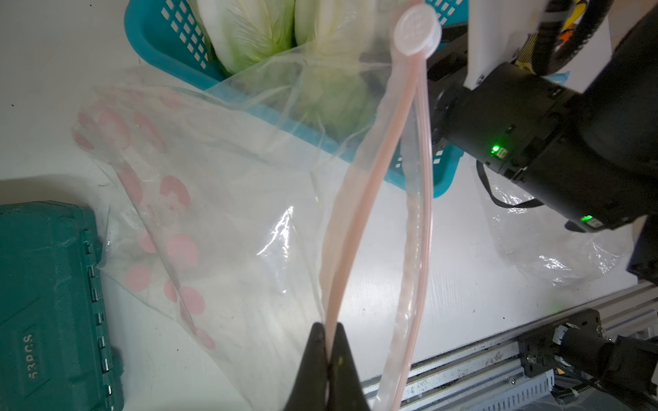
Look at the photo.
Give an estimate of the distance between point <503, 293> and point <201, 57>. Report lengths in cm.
57.9 centimetres
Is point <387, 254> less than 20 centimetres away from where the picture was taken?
No
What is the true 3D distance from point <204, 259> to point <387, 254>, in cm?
25.9 centimetres
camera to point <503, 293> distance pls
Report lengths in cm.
41.2 centimetres
